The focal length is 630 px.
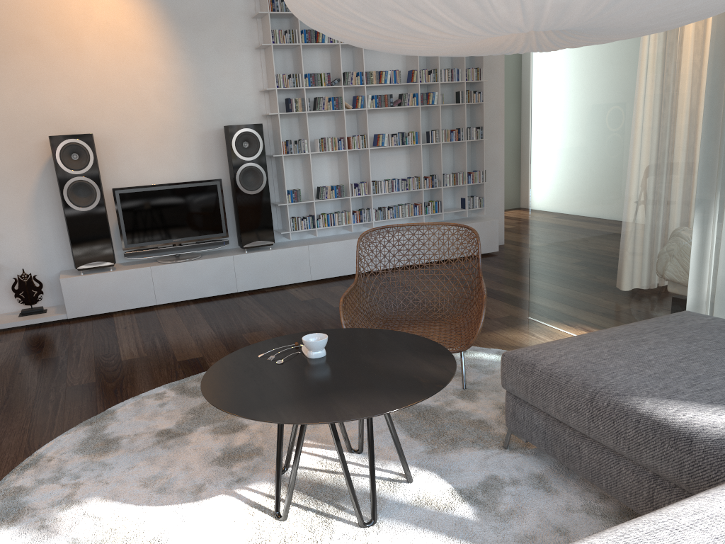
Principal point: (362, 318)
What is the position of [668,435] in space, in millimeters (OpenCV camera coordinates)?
(822, 314, 1685)

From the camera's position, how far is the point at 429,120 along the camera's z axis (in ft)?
19.1

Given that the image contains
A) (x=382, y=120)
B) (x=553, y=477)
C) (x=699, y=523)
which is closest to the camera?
(x=699, y=523)

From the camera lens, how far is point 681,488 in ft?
5.51

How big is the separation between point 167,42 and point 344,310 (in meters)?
3.05

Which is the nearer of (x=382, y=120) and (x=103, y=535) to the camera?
(x=103, y=535)

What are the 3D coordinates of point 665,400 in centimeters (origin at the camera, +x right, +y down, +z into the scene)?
(86, 23, 179)

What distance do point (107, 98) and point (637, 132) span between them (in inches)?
148

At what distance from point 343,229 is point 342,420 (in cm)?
420

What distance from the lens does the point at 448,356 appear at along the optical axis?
2.12 m

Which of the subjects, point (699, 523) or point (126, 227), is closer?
point (699, 523)

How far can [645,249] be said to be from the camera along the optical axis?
10.1 ft

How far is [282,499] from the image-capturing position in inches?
86.1

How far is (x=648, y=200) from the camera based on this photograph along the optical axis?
3008 millimetres

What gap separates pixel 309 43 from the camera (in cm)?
502

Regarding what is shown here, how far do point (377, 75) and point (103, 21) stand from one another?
216 centimetres

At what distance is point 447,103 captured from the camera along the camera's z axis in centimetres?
587

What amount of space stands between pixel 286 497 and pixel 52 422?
1.53 meters

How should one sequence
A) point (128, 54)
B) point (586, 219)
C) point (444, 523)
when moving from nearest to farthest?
1. point (444, 523)
2. point (586, 219)
3. point (128, 54)

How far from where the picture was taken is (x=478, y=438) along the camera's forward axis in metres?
2.52

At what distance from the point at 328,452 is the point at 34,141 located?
3.63 meters

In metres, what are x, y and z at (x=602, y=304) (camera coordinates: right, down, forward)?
(1.31, -0.08, 3.41)

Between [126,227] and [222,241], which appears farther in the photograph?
[222,241]
